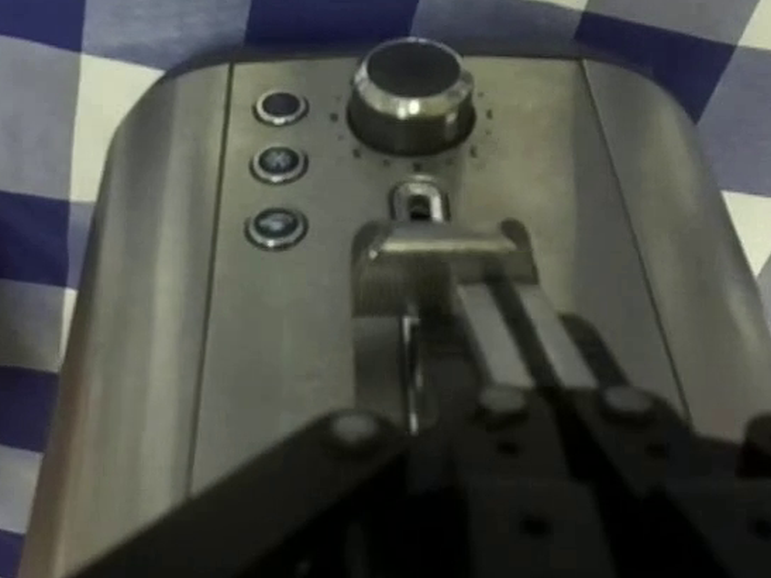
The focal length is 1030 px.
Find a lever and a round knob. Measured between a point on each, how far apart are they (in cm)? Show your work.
Lever: pixel (440, 258), depth ≈ 16.9 cm
Round knob: pixel (412, 102), depth ≈ 20.1 cm
Gap in the image plane ≈ 3.0 cm
Depth gap = 20.1 - 16.9 = 3.2 cm
Straight-line distance = sqrt(gap in the image plane^2 + depth gap^2) = sqrt(3.0^2 + 3.2^2) = 4.4 cm
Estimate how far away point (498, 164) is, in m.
0.205
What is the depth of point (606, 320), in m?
0.180
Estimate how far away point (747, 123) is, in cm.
26.4
